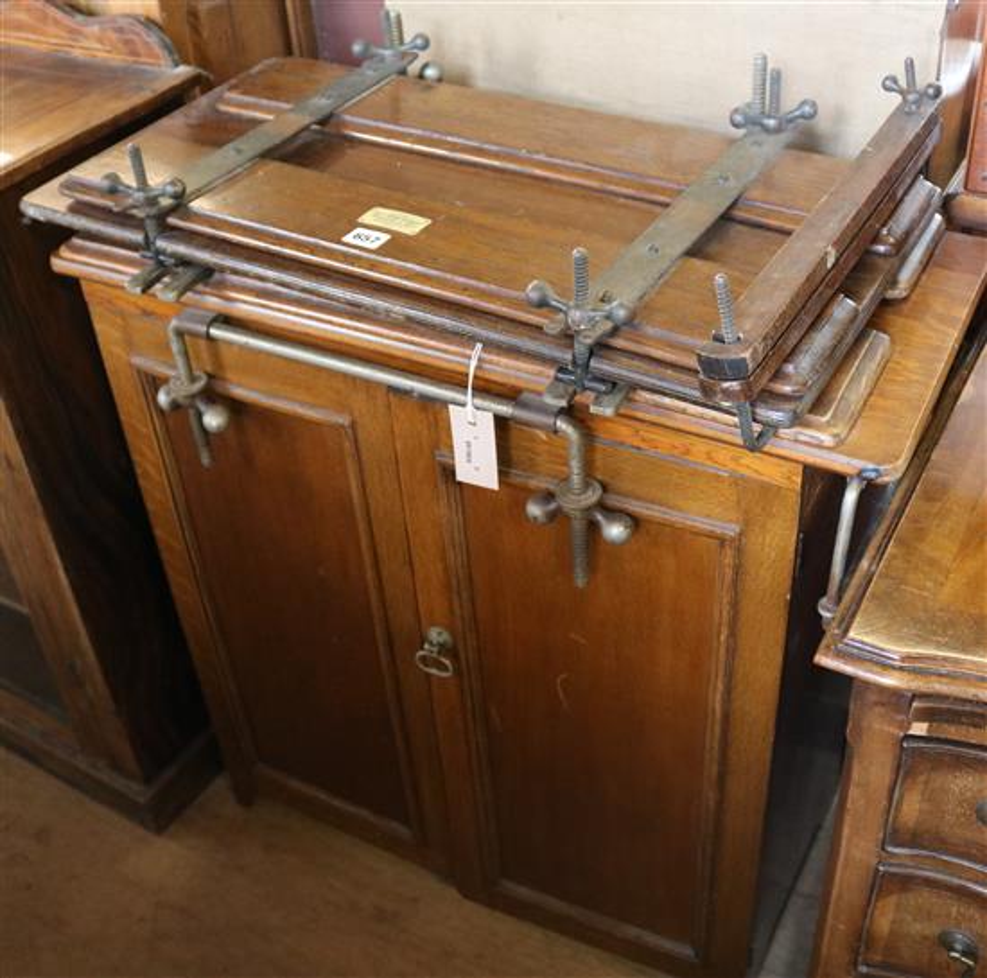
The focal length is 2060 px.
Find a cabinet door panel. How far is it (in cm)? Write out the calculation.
Position in the image: (609, 689)
Opposite edges: (550, 436), (668, 959)
Size in the image = √((668 - 550)² + (959 - 436)²) = 536 px
True size ≈ 51.0 cm
Depth = focal length · true size / size in the image = 2060 · 51.0 / 536 = 196.0 cm
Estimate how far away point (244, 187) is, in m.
1.867
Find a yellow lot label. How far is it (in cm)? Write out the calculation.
Position in the image: (395, 219)
Opposite edges: (359, 216), (427, 225)
Size in the image = √((427 - 359)² + (225 - 216)²) = 69 px
True size ≈ 6.1 cm
Depth = focal length · true size / size in the image = 2060 · 6.1 / 69 = 182.1 cm
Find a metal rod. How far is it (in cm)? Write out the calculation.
Position in the image: (361, 370)
Opposite edges: (207, 327), (512, 410)
Size in the image = √((512 - 207)² + (410 - 327)²) = 316 px
True size ≈ 27.7 cm
Depth = focal length · true size / size in the image = 2060 · 27.7 / 316 = 180.6 cm
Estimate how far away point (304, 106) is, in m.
1.991
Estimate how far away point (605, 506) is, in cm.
179.8
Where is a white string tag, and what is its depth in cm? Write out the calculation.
Position in the image: (474, 436)
Opposite edges: (474, 347), (478, 485)
Size in the image = √((478 - 474)² + (485 - 347)²) = 138 px
True size ≈ 12.1 cm
Depth = focal length · true size / size in the image = 2060 · 12.1 / 138 = 180.6 cm
